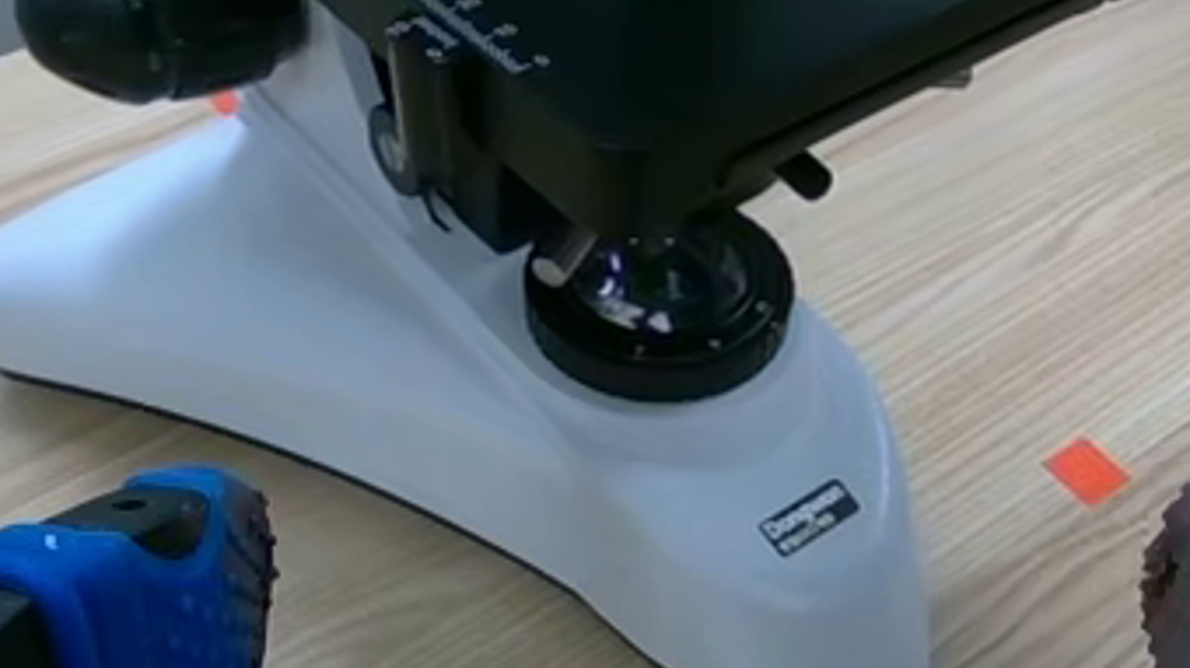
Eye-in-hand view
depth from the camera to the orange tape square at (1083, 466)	41 centimeters.
